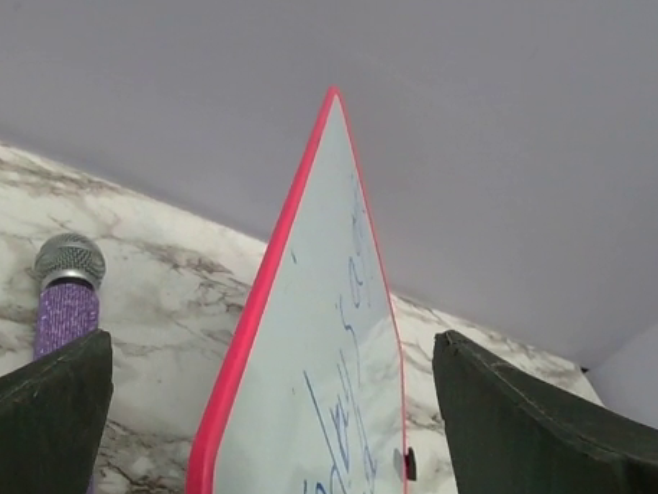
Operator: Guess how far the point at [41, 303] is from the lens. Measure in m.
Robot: about 0.379 metres
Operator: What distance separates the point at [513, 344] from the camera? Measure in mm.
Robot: about 868 millimetres
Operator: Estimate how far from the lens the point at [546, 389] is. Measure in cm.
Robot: about 10.6 centimetres
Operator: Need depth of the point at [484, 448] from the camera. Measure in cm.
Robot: about 11.1 centimetres
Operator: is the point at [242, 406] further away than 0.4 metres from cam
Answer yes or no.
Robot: no
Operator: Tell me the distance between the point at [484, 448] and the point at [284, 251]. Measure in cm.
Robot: about 13.8 centimetres
